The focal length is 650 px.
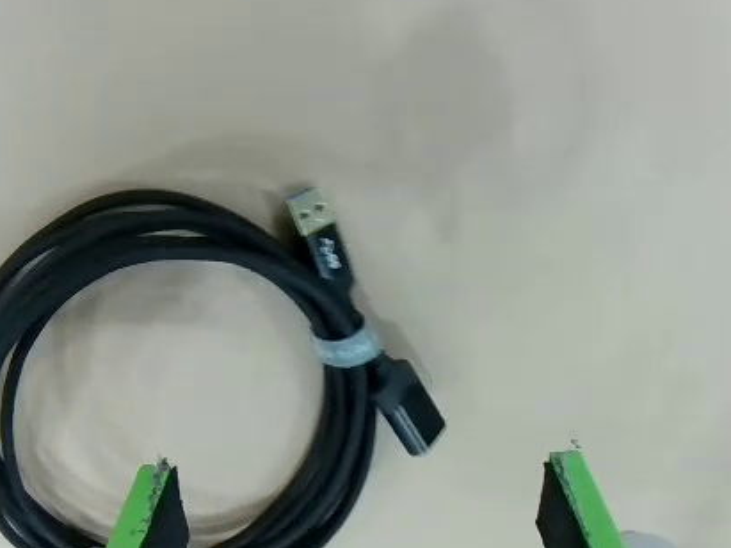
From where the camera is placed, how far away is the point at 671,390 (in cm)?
26.6

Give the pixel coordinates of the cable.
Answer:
(178, 381)

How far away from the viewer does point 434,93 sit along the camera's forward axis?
0.201 metres

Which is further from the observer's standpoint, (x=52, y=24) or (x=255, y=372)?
(x=255, y=372)

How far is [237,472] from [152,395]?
0.142 feet

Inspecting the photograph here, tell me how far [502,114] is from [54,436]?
7.39 inches

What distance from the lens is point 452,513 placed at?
254 millimetres

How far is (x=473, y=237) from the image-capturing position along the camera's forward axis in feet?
0.718

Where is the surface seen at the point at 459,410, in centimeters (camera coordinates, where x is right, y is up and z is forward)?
(3.6, -5.1, 23.8)

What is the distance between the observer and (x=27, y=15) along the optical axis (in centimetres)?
16.1

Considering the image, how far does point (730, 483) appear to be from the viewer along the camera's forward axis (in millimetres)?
302

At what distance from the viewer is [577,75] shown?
21.1 centimetres

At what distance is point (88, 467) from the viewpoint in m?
0.207

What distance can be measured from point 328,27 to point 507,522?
0.694ft

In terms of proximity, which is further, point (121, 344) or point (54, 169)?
point (121, 344)

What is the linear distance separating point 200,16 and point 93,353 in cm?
11.0

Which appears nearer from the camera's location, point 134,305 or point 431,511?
point 134,305

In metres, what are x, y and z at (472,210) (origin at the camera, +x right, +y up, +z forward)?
(0.036, 0.021, 0.216)
